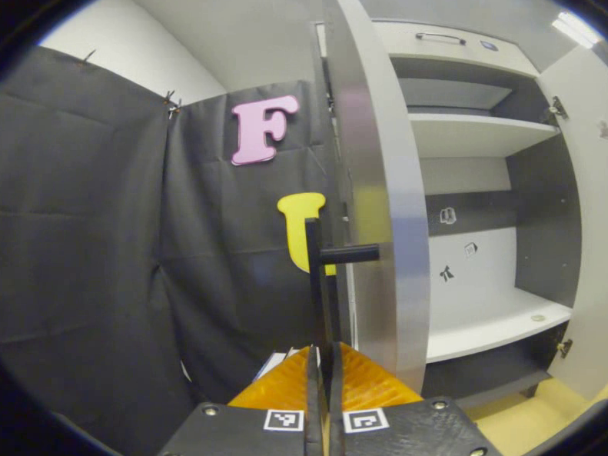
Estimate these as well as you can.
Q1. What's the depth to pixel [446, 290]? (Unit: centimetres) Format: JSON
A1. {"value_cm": 56.2}

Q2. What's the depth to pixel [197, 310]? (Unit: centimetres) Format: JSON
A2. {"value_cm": 94.1}

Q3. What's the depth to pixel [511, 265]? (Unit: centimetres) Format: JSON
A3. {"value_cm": 53.5}

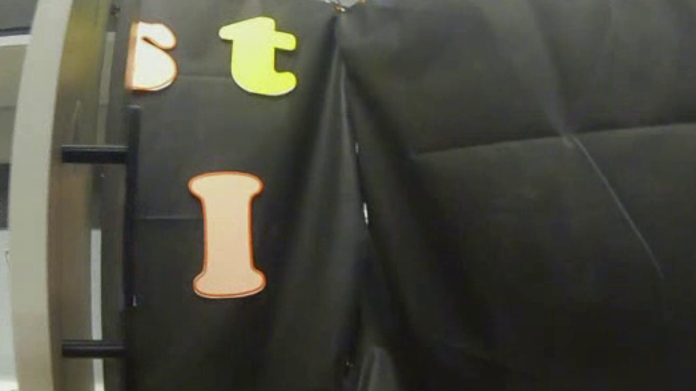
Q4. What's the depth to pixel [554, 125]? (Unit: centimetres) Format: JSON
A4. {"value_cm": 59.0}

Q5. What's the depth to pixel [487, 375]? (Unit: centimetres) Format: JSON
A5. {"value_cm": 65.1}

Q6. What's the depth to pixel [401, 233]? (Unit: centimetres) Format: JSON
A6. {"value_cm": 92.6}

